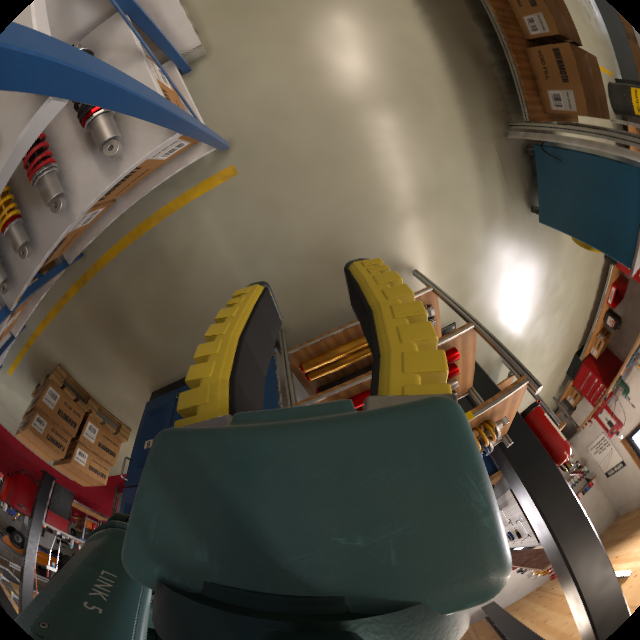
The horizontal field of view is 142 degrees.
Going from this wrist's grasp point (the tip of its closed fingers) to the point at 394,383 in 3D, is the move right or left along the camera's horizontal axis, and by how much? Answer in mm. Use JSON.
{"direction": "right", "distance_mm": 24}

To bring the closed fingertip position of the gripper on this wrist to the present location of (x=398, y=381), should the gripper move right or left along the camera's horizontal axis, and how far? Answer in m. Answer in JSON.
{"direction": "right", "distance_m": 0.026}

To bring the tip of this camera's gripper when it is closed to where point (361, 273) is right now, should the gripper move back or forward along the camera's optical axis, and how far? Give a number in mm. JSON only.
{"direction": "back", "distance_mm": 22}

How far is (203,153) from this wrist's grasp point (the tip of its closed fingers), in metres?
0.917

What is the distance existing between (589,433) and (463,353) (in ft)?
18.998

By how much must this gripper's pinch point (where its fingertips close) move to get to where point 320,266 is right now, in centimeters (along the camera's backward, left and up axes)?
(-106.7, -0.7, 24.1)

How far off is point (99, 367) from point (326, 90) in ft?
6.512

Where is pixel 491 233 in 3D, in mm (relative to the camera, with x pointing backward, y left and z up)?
(-1272, -1043, 526)

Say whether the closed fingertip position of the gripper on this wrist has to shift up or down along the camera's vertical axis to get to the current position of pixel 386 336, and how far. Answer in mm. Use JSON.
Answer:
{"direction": "down", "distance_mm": 17}

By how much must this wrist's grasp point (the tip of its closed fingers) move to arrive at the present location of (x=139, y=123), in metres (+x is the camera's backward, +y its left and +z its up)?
(-0.195, 0.374, 0.400)

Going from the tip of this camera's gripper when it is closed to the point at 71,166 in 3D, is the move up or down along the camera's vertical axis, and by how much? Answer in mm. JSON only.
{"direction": "up", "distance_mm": 347}

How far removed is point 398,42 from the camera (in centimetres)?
63.9

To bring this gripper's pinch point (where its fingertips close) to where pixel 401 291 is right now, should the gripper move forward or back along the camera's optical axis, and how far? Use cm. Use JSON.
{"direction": "back", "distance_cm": 4.3}

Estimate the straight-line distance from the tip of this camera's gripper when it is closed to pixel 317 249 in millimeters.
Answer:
1065

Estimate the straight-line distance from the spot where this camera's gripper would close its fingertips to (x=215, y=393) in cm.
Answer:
7.8

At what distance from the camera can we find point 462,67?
0.709 m

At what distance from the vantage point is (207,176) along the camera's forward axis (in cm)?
88.1

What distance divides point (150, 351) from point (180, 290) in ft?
1.523

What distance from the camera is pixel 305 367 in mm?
1193

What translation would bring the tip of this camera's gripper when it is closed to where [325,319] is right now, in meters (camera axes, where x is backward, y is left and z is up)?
(-1.236, -0.034, -0.010)
